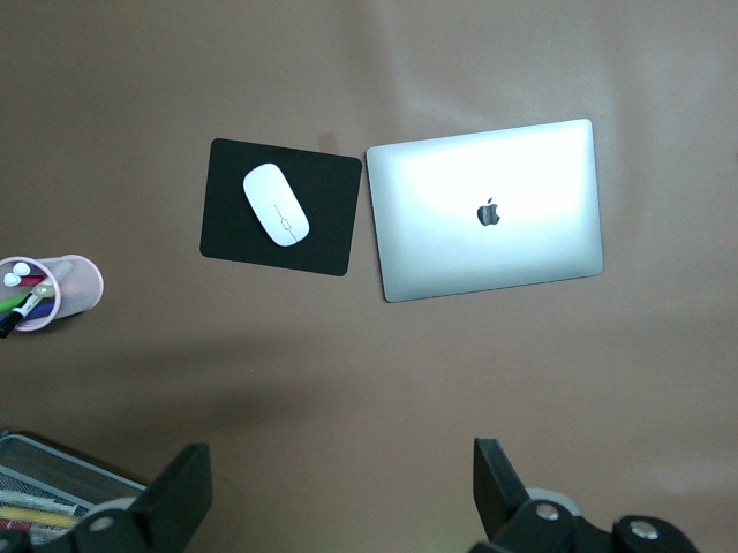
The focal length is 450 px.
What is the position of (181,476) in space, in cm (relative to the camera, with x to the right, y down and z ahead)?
(-5.5, 5.6, 12.7)

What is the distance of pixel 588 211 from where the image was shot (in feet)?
1.97

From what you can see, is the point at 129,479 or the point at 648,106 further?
the point at 129,479

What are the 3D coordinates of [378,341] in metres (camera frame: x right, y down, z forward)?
(0.009, 0.085, 0.630)

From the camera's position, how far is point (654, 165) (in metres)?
0.60

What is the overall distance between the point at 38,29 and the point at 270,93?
31.6 cm

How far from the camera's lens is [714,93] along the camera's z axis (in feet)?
1.93

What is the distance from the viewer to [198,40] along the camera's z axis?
23.12 inches

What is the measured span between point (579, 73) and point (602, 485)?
0.58 metres

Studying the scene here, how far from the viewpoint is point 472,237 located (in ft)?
1.99

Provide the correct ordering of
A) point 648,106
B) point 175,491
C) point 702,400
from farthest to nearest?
1. point 702,400
2. point 648,106
3. point 175,491

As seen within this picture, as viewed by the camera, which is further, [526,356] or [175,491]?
[526,356]

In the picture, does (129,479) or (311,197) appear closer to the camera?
(311,197)

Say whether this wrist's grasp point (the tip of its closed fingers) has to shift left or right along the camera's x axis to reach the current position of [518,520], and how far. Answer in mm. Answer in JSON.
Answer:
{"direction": "right", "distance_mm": 44}

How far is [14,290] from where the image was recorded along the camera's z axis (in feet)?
1.78

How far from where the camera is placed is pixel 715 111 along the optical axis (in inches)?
23.22

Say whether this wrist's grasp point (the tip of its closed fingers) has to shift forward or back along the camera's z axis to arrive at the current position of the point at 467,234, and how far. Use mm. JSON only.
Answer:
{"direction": "forward", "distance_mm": 442}

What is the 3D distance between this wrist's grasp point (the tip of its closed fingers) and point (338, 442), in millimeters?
514

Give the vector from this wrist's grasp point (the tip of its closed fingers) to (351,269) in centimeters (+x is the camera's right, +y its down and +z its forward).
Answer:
(-1.9, -7.9, 45.5)

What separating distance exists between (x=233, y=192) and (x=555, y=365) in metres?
0.51

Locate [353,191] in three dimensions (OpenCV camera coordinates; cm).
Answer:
(-2.6, -12.2, 60.7)

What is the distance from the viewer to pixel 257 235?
61.4cm

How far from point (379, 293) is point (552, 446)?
13.24 inches

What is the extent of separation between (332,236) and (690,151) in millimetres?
496

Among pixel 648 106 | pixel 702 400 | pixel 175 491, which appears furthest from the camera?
pixel 702 400

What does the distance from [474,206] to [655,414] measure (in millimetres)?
398

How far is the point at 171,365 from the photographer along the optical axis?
0.64 meters
